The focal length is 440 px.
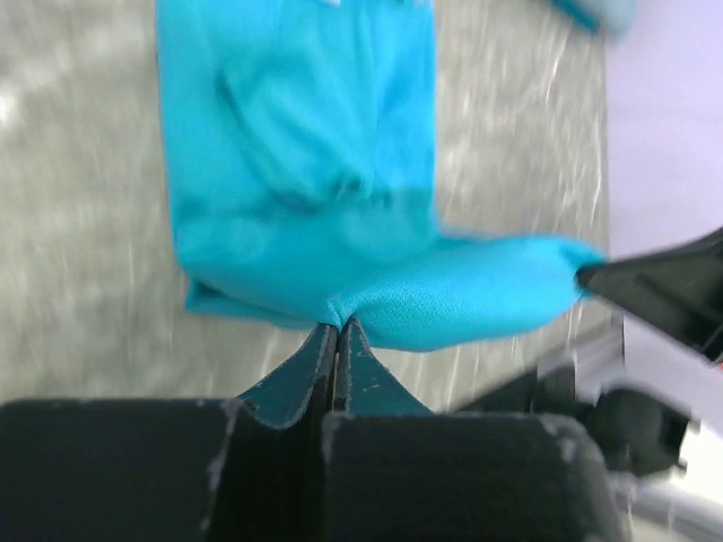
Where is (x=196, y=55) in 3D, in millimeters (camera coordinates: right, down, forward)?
(-96, -128, 258)

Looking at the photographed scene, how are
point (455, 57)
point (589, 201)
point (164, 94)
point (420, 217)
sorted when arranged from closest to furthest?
point (164, 94) → point (420, 217) → point (455, 57) → point (589, 201)

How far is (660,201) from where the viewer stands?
2.069ft

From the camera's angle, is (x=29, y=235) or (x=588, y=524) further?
(x=29, y=235)

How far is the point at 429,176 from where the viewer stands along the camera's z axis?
1.253 ft

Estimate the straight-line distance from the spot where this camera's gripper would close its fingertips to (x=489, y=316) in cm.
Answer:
8.7

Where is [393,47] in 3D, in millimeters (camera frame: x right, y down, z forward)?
(26, -175, 340)

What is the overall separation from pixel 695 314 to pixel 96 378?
1.135ft

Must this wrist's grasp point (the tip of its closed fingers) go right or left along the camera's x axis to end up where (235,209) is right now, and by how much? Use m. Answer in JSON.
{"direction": "left", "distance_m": 0.073}

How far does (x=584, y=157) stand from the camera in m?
0.604

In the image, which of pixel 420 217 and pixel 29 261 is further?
pixel 420 217

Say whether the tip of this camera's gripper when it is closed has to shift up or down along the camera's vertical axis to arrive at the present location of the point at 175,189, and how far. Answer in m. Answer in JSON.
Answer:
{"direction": "up", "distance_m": 0.068}

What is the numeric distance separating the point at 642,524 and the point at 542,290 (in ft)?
2.226

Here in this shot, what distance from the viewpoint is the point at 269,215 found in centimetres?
29.1

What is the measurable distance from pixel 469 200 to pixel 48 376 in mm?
369

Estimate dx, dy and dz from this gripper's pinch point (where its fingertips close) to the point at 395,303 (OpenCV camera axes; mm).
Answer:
(19, -7, 14)

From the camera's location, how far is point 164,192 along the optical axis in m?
0.258

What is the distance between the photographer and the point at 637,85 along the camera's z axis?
2.075ft

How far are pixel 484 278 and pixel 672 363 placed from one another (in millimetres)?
639

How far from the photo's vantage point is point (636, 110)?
0.637 m

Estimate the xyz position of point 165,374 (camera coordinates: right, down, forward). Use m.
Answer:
(-0.116, 0.060, 0.262)

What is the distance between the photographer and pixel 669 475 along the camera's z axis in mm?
396

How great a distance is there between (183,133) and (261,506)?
9.99 inches

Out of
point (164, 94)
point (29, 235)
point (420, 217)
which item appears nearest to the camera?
point (29, 235)

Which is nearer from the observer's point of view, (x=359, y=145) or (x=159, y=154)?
(x=159, y=154)

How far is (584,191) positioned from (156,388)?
0.583 metres

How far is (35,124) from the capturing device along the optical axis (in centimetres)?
21.7
